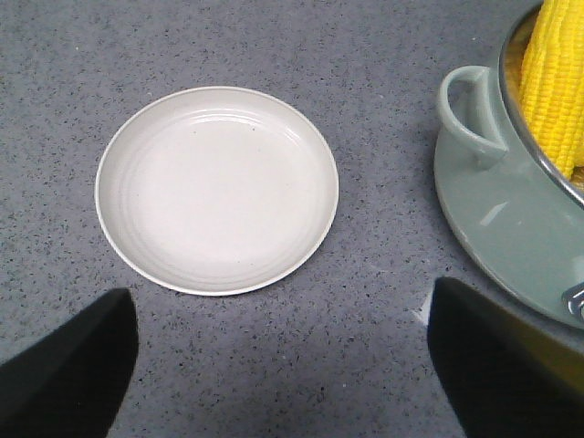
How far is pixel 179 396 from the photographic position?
31.9 cm

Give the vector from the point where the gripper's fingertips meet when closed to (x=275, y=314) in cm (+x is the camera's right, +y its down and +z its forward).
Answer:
(-0.6, 5.8, 23.0)

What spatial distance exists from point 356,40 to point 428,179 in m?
0.186

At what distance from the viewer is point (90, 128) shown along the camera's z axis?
1.379 feet

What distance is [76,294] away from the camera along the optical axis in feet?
1.138

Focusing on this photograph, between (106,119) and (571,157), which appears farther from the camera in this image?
(106,119)

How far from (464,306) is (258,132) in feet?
1.098

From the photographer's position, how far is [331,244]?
0.383 meters

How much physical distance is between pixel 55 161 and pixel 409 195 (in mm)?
315

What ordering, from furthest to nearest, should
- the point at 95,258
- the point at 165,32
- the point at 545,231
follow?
the point at 165,32 > the point at 95,258 > the point at 545,231

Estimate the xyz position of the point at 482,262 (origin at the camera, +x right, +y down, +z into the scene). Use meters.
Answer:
(0.151, 0.047, 0.347)

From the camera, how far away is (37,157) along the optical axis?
40.2 centimetres

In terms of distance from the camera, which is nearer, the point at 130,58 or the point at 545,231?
the point at 545,231

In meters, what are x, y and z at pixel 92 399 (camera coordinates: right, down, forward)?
(-0.039, 0.041, 0.095)

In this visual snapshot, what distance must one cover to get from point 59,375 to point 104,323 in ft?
0.060

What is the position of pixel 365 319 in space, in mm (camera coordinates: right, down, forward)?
(65, 93, 355)

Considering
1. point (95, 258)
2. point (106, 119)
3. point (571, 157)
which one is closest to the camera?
point (571, 157)

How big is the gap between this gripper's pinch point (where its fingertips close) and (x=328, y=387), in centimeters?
23.6

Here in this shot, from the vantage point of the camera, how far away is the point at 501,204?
1.012ft

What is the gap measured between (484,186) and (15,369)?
1.004 ft

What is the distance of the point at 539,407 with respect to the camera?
0.076m

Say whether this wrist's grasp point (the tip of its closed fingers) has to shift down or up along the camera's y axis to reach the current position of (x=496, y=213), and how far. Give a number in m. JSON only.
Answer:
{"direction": "up", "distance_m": 0.021}

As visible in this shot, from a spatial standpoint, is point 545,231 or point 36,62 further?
point 36,62

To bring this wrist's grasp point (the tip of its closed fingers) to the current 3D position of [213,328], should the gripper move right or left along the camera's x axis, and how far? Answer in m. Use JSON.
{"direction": "left", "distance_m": 0.052}

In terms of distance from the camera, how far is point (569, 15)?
0.298m

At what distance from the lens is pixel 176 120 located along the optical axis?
1.355 feet

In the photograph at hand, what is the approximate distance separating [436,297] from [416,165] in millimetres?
330
